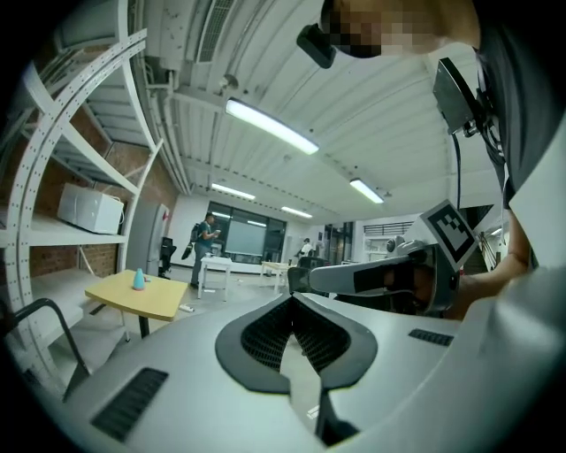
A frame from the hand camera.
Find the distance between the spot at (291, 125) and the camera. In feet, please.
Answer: 5.5 feet
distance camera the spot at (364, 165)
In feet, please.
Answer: 7.4 feet
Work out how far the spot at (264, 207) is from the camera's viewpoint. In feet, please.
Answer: 18.1 feet
